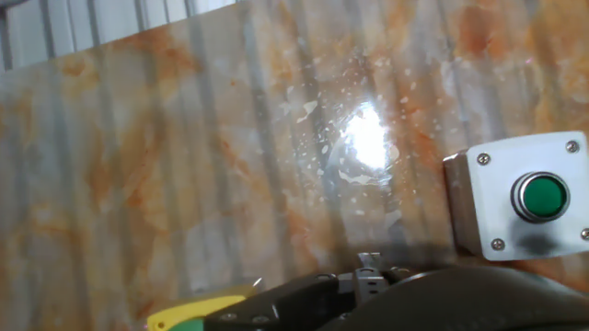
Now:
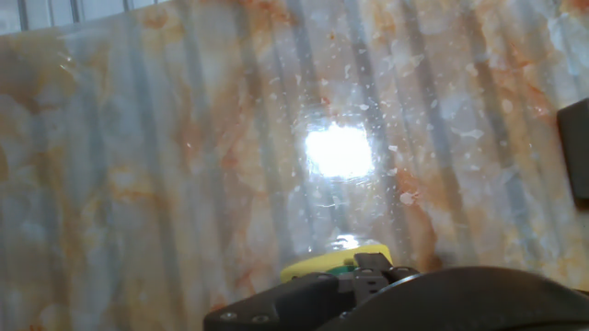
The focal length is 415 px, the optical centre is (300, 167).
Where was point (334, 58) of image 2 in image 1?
[233, 104]
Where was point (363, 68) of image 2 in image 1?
[260, 114]
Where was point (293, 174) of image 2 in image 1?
[192, 213]
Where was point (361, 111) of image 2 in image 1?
[257, 156]
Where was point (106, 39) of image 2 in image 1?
[31, 85]
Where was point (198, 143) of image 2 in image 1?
[108, 184]
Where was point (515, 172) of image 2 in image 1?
[398, 217]
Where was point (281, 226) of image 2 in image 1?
[180, 263]
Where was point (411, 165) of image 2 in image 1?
[302, 208]
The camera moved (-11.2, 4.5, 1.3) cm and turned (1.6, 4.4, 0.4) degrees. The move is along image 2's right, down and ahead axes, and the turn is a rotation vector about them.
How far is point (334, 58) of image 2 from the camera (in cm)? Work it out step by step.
Same point in image 1: (233, 104)
Lens distortion: small
With the camera's turn undone = (233, 104) rotated by (-1.6, -4.4, -0.4) degrees = (200, 116)
Disparity in x = 200 - 334 = -134 px
Pixels from centre = 200 - 300 = -100 px
Depth = (focal length × move right - pixels from centre × move ahead) / disparity = (415 × (-11.2) - (-100) × 1.3) / (-134) = (-4648 - (-130)) / (-134) = -4518 / (-134) = 33.7 cm
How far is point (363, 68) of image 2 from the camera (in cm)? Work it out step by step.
Same point in image 1: (260, 114)
Lens distortion: small
With the camera's turn undone = (260, 114) rotated by (-1.6, -4.4, -0.4) degrees = (227, 126)
Disparity in x = 227 - 363 = -136 px
Pixels from centre = 227 - 300 = -73 px
Depth = (focal length × move right - pixels from centre × move ahead) / disparity = (415 × (-11.2) - (-73) × 1.3) / (-136) = (-4648 - (-94.9)) / (-136) = -4553.1 / (-136) = 33.5 cm
